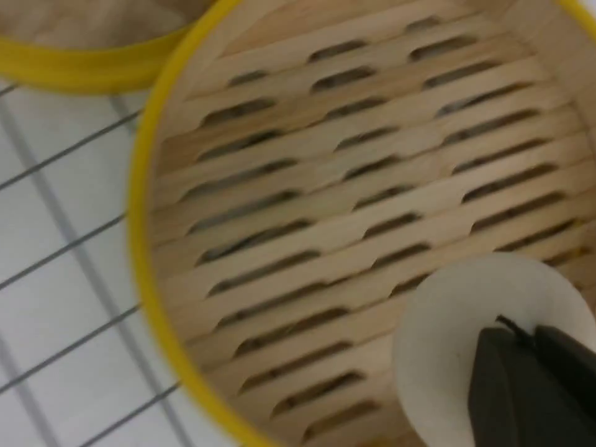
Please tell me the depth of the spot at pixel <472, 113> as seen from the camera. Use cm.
26.7cm

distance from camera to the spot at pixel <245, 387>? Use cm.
22.9cm

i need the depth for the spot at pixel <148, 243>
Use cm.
21.1cm

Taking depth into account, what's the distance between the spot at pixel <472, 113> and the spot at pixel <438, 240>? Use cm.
6.4cm

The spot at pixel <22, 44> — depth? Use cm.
25.6cm

